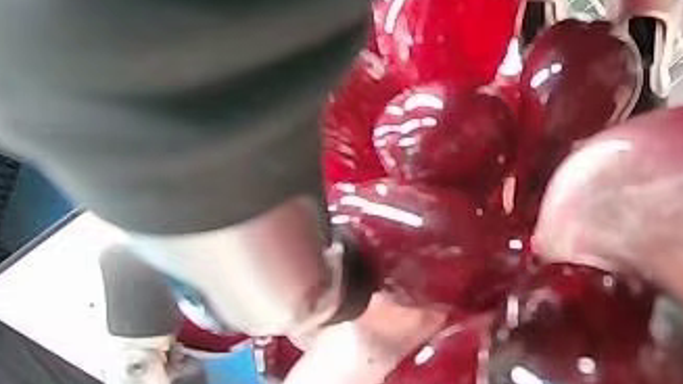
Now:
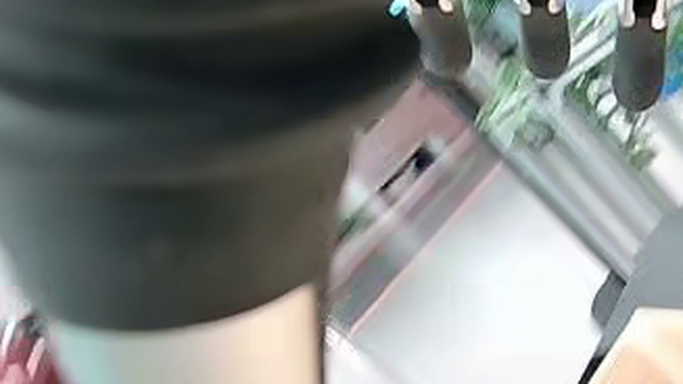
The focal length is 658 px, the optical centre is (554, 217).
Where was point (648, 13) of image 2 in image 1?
moved
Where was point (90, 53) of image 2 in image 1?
on the gripper
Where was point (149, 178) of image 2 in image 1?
on the gripper
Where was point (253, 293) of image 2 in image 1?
on the gripper
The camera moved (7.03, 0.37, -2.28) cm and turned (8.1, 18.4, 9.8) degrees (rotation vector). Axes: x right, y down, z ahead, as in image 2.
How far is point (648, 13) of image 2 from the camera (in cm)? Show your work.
Match in image 1: it moved, so can't triangulate
Depth by eye ≈ 16.8 cm
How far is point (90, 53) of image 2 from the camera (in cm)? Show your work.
Match in image 1: it moves with the camera, so can't triangulate
Depth by eye ≈ 5.2 cm
